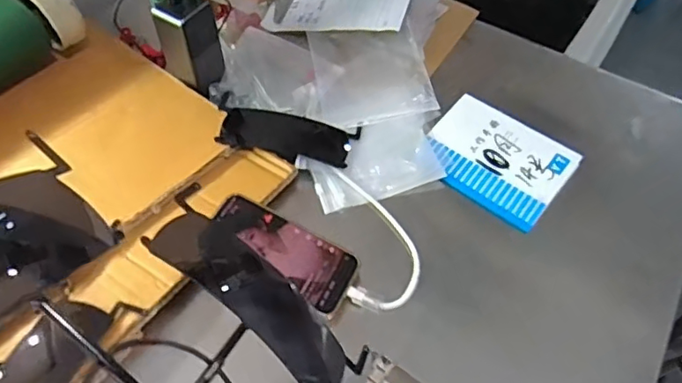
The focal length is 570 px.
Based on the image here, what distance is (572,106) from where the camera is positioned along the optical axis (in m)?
0.78

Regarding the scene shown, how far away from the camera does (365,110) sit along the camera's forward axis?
0.73 metres

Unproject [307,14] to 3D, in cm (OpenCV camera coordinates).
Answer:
(-4.7, -25.2, 81.5)

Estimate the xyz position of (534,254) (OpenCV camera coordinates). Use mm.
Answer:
(212, 68, 615)

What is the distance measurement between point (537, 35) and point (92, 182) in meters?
1.56

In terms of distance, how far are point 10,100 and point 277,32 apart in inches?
13.36

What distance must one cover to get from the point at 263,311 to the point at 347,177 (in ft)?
0.87

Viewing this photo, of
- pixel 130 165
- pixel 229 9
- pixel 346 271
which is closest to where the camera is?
pixel 346 271

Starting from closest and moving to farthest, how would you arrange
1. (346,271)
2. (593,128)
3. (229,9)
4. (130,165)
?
(346,271)
(130,165)
(593,128)
(229,9)

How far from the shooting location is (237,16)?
0.84 m

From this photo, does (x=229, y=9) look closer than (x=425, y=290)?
No

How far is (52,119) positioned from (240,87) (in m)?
0.22

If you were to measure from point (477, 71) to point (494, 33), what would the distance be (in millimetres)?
68

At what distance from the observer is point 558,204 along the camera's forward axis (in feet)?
2.11

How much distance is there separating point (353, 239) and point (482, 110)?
0.801 ft

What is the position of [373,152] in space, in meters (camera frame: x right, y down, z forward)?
(0.040, -0.047, 0.695)

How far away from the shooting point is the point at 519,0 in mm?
1783

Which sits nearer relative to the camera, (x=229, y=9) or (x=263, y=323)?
(x=263, y=323)

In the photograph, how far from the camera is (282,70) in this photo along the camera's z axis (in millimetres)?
757

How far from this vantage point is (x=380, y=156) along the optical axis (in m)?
0.69

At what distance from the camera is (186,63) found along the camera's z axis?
0.71 meters

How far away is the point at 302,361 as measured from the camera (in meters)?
0.44

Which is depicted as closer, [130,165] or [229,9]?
[130,165]
